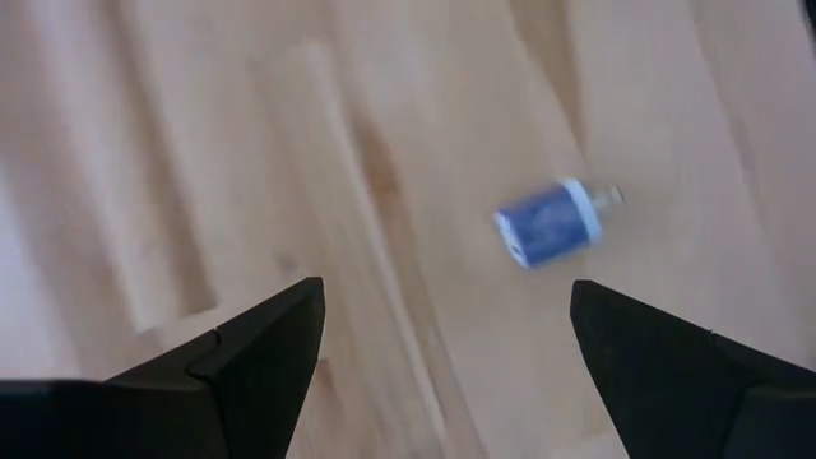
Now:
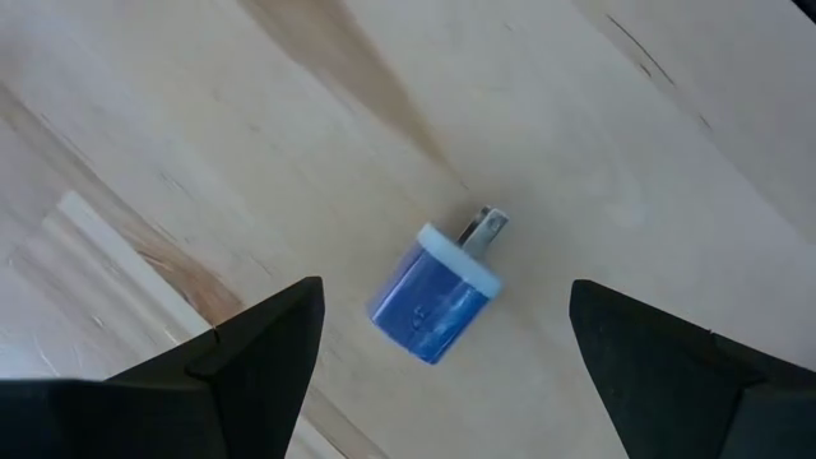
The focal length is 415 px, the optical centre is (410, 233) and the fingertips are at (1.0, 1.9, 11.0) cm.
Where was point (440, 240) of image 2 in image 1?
[580, 191]
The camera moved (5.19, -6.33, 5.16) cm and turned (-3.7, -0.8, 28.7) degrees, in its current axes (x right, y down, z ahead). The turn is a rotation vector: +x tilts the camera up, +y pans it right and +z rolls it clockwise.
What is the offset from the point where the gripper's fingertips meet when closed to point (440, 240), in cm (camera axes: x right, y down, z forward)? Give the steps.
In image 1: (580, 191)
Lens distortion: small
With the camera's turn undone = (580, 191) rotated by (3.7, 0.8, -28.7) degrees = (541, 85)
Disparity in y = 85 - 240 = -155 px
Pixels from centre = 85 - 233 = -148 px
Depth = (focal length * move down - pixels from centre * move ahead) / disparity = (415 * (-6.33) - (-148) * 5.16) / (-155) = (-2626.95 - (-763.68)) / (-155) = -1863.27 / (-155) = 12.0 cm
Right of the camera = (x - centre x) * depth / focal length = (440 - 410) * 12.0 / 415 = 0.9 cm
Down from the camera = (y - centre y) * depth / focal length = (240 - 233) * 12.0 / 415 = 0.2 cm
Offset = (right, down, depth) - fingertips = (0.9, 0.2, 12.0) - (1.0, 1.9, 11.0) = (-0.1, -1.7, 1.0) cm
Would closing now pinch that exact spot? no
